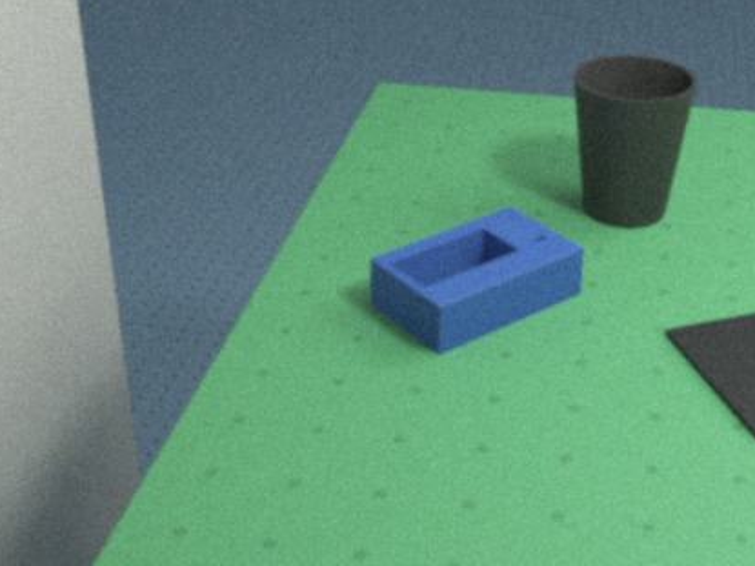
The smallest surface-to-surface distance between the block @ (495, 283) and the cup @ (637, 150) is 7cm.
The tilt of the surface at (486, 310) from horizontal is 90°.
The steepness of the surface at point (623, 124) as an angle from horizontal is 83°.
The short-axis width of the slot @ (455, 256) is 4cm.
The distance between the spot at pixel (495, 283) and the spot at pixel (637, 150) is 16cm.
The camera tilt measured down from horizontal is 31°.
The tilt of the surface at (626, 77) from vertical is 7°.
